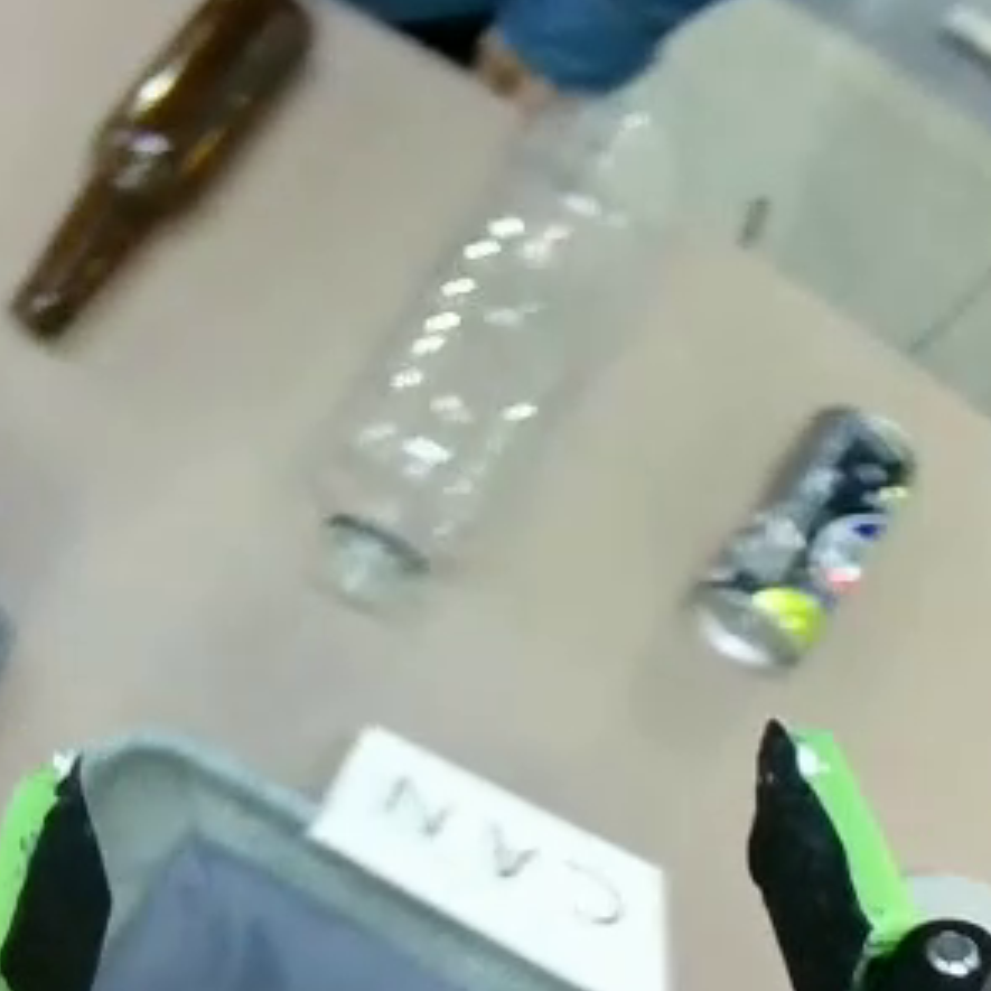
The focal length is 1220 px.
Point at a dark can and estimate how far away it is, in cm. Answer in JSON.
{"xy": [811, 535], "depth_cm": 48.1}
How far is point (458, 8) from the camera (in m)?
0.66
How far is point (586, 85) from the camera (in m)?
0.65
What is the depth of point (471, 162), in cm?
55.7
